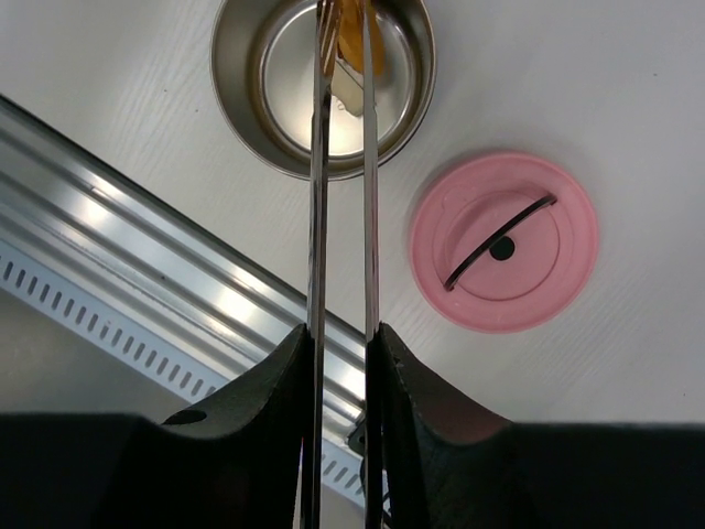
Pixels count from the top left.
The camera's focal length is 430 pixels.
Q1. How far off is the lunch box at (274,109) from the lid at (552,265)? Give it in millimetres.
A1. 212 millimetres

Q2. How far off is pixel (403,78) from pixel (549,137)? Give it in millimetres.
A2. 102 millimetres

Q3. How far off is pixel (220,64) from pixel (169,272)? Give it in millimetres.
A3. 167 millimetres

Q4. How far off is pixel (398,151) from pixel (299,138)? Give it in millimetres.
A4. 68 millimetres

Q5. How far is pixel (169,272) from where the picture was taken? Give it in millimetres.
A5. 332 millimetres

